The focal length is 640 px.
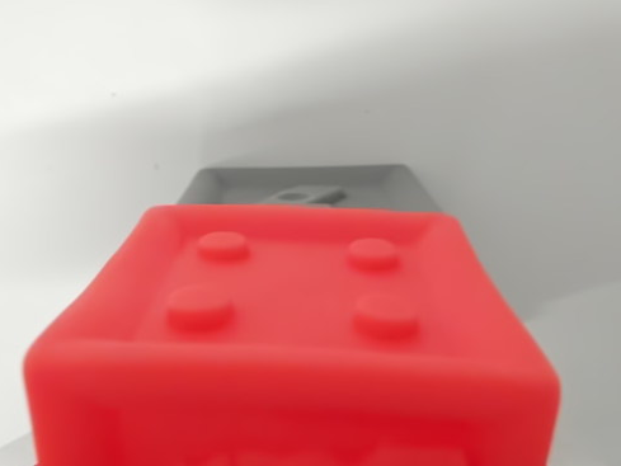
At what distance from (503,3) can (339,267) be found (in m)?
0.098

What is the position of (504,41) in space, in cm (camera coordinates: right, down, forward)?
(4.7, -4.7, 15.6)

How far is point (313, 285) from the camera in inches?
3.26

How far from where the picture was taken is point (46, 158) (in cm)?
16.5

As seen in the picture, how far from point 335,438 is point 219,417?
12 mm

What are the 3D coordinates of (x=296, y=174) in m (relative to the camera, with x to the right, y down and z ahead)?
(-0.004, -0.015, 0.164)

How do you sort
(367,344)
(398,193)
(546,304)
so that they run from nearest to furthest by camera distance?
(367,344)
(398,193)
(546,304)

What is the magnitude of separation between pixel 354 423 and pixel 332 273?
0.078 ft

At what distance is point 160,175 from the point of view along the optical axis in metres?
0.166

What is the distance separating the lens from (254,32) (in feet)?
0.511

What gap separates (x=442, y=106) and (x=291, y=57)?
0.040 meters

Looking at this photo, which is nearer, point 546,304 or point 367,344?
point 367,344

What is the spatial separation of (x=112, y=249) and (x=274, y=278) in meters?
0.100

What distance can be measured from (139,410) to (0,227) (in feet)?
0.405

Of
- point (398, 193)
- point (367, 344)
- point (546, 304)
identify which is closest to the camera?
point (367, 344)

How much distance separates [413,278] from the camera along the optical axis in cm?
8.7

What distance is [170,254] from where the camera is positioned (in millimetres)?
90

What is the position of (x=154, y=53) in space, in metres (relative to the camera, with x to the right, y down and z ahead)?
(-0.038, -0.044, 0.157)

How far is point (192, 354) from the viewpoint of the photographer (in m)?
0.067

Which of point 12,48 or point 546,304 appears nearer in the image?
point 12,48

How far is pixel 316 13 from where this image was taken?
0.506 ft

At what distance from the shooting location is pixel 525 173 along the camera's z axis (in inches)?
6.55

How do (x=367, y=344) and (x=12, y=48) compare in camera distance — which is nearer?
(x=367, y=344)
